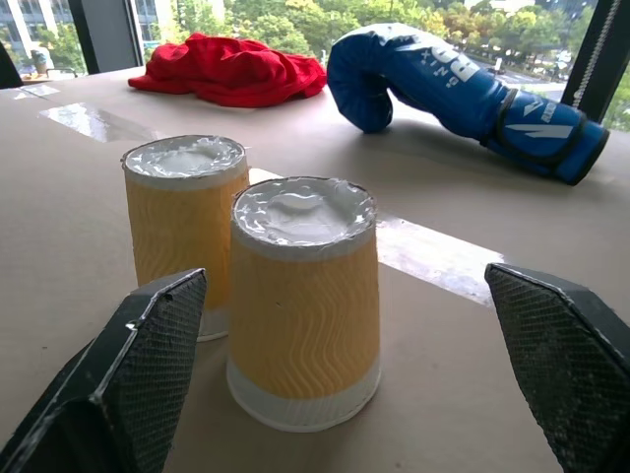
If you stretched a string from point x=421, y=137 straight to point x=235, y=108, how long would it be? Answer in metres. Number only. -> 0.25
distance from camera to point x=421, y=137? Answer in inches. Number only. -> 17
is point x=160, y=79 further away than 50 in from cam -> no
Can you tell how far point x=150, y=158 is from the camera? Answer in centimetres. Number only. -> 17
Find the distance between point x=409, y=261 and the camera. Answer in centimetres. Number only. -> 24
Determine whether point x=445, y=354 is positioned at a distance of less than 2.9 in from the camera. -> no
